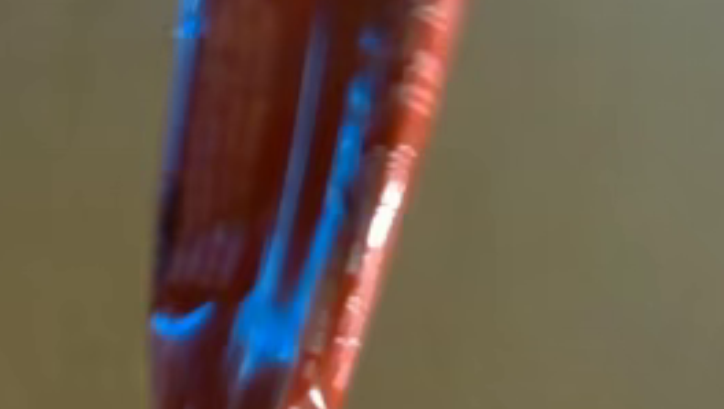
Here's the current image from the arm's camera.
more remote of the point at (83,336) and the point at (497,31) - the point at (83,336)
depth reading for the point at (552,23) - 27.4 cm
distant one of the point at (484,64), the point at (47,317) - the point at (47,317)
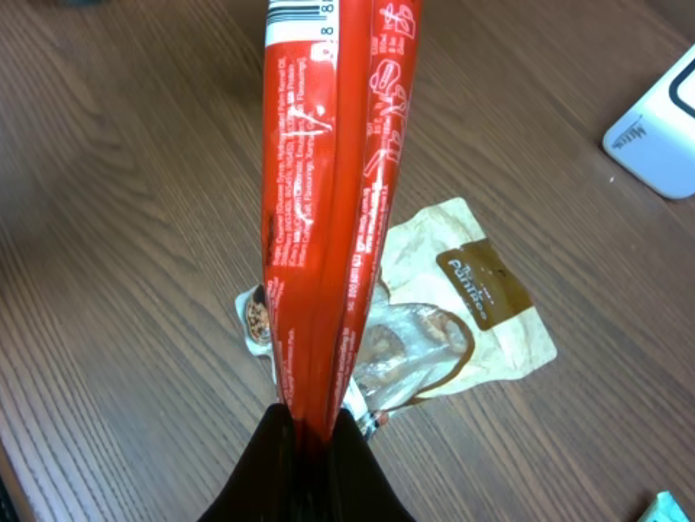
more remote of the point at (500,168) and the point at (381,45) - the point at (500,168)
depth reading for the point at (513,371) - 38.4 cm
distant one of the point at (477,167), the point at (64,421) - the point at (477,167)
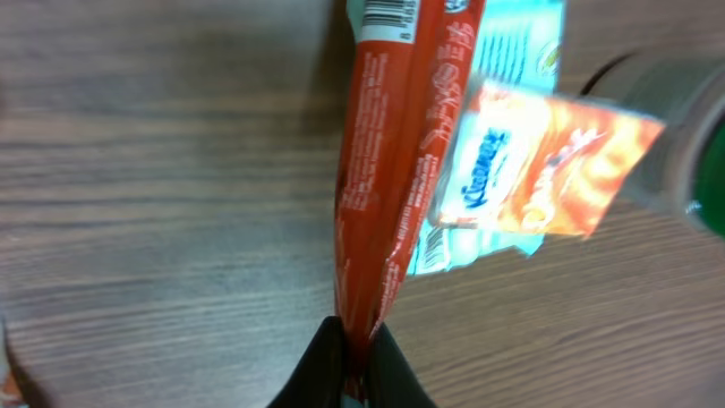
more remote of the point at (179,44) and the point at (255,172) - the point at (255,172)
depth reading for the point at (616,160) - 12.9 cm
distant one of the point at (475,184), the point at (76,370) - the point at (76,370)
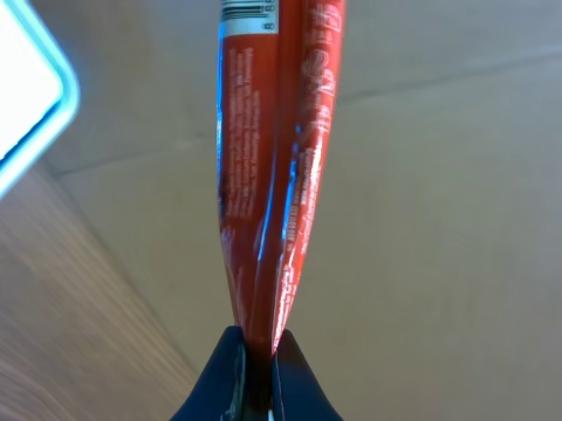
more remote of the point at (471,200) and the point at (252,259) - the point at (471,200)
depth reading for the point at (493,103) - 26.9 cm
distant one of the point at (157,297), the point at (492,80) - the point at (157,297)
